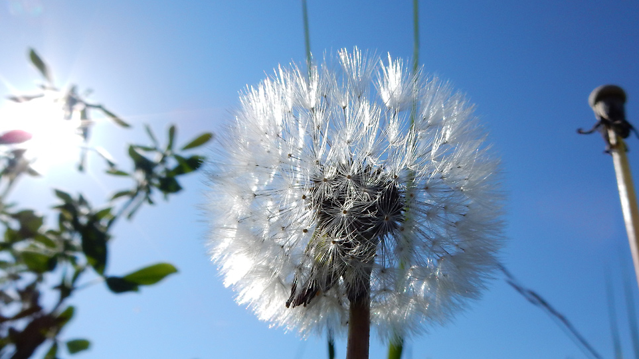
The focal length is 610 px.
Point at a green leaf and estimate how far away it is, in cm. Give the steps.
Location: (151, 273)
Endpoints: (125, 280), (177, 269)
Span in pixels = √((177 − 125)² + (280 − 269)²) = 53 px
True span ≈ 1.5 cm
Depth = focal length × true span / span in pixels = 610 × 1.5 / 53 = 17.3 cm
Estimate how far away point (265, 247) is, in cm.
25.3
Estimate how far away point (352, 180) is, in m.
0.244
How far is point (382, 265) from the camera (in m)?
0.242
